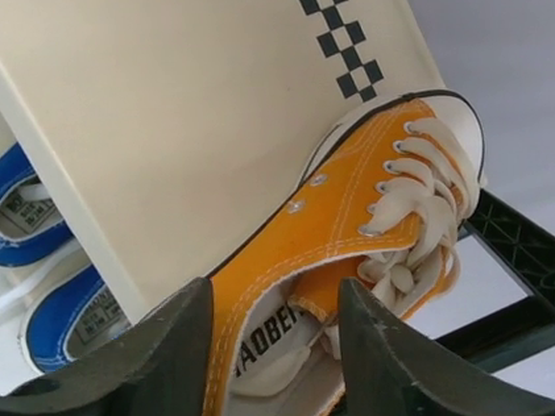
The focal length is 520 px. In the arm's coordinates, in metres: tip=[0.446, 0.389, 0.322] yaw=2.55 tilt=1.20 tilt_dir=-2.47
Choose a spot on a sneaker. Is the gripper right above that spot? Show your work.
Sneaker: pixel (7, 225)
Spot straight below the gripper: (243, 291)
Offset right in the picture ≈ -0.039 m
Offset up in the picture ≈ 0.045 m
Picture right, in the arm's axes = (cos(yaw), sin(yaw)) = (cos(2.55), sin(2.55)) = (-0.830, 0.558)
Picture up, in the arm's axes = (-sin(yaw), cos(yaw)) = (-0.558, -0.830)
Move = offset right · picture right + offset up · picture up = -0.039 · (-0.830, 0.558) + 0.045 · (-0.558, -0.830) = (0.007, -0.059) m
Target = tip + move = (0.446, 0.389) + (0.007, -0.059) = (0.453, 0.330) m
Length of the move = √(0.007² + (-0.059)²) = 0.059 m
Lined up (within 0.02 m)? 0.059 ≥ 0.02, so no
